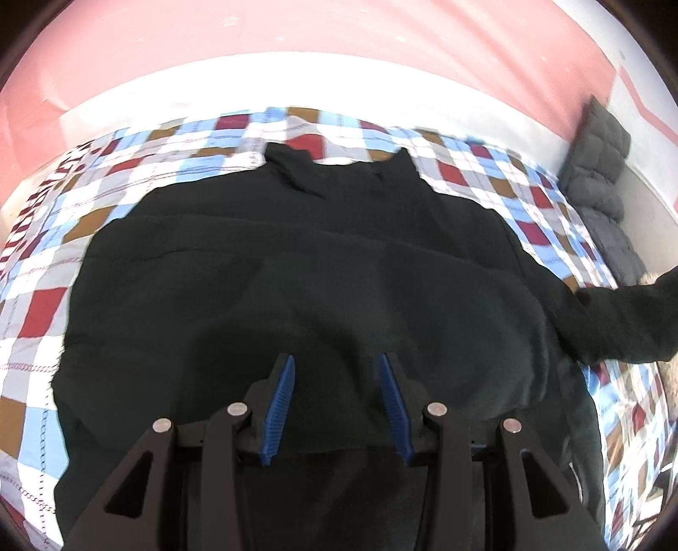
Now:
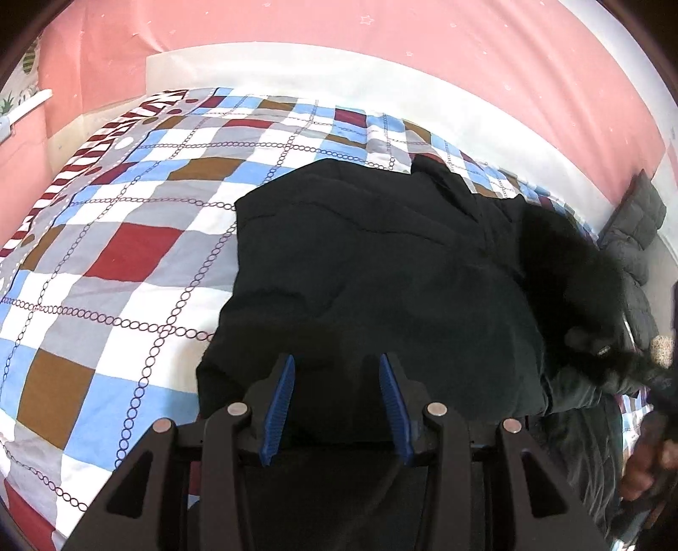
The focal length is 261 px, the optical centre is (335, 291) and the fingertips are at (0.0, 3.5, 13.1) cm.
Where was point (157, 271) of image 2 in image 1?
[52, 325]
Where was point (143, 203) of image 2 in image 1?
[46, 270]
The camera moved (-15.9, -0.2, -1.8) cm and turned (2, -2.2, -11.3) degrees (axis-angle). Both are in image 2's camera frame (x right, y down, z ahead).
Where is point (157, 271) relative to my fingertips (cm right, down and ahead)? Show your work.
Match in image 1: (52, 325)
Lens distortion: too large to triangulate
Depth by eye: about 18.0 cm
Right of the camera: about -14.7 cm
Down from the camera: about -1.6 cm
From the fingertips = (right, down, depth) - fingertips = (-14.7, -1.6, 18.0) - (0.0, 3.5, 13.1) = (-14.7, -5.1, 4.9) cm
Would closing now pinch that exact spot? no
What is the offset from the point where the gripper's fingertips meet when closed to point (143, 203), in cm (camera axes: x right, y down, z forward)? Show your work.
Match in image 1: (46, 270)
Lens distortion: too large to triangulate
Depth by eye: about 21.3 cm
Right of the camera: about -20.7 cm
Down from the camera: about -9.5 cm
From the fingertips = (right, down, depth) - fingertips = (-20.7, -9.5, 21.3) - (0.0, 3.5, 13.1) = (-20.7, -13.0, 8.2) cm
Would closing now pinch that exact spot? no
